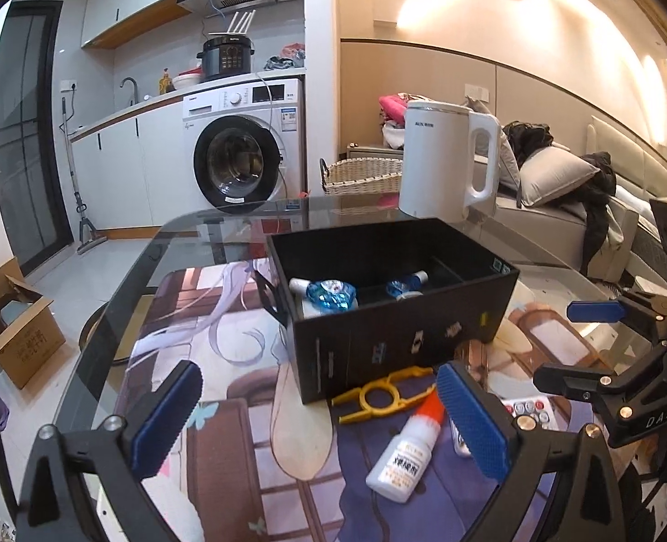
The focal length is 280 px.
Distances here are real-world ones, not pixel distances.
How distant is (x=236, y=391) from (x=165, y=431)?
11.6cm

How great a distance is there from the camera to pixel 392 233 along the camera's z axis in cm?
27.0

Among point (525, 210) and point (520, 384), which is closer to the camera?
point (520, 384)

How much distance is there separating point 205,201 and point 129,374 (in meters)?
1.406

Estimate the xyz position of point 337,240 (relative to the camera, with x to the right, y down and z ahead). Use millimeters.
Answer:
(3, -27, 253)

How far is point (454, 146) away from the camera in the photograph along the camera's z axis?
1.407ft

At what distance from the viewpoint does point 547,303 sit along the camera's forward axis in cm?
26.9

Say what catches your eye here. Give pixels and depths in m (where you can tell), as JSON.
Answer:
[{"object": "white electric kettle", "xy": [448, 160], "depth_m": 0.443}, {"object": "black open box", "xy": [395, 338], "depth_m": 0.168}, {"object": "cardboard box", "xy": [16, 324]}, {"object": "printed mat", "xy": [240, 425], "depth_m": 0.154}, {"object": "orange cap", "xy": [431, 410], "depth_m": 0.148}, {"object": "sofa", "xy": [536, 221], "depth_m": 1.010}]

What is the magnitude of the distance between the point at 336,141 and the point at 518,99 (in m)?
1.359

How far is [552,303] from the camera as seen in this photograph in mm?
273

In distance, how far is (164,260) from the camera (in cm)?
38.2

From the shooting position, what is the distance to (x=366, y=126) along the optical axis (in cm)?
159.6

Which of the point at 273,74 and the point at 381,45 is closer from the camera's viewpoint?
the point at 273,74

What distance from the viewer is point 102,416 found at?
0.137 m

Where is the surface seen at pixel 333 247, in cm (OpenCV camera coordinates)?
(0.0, -2.2, 25.4)

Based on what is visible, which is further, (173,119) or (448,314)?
(173,119)

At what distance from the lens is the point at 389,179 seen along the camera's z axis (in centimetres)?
100.5

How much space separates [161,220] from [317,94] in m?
1.191
